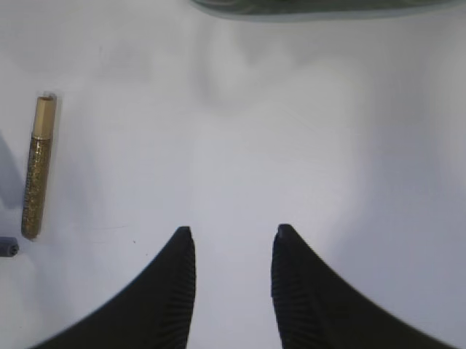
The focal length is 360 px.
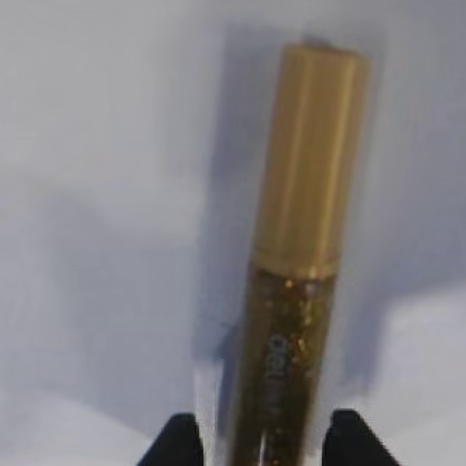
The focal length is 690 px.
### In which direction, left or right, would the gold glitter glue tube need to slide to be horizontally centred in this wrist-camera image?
Left

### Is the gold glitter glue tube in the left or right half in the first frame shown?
Left

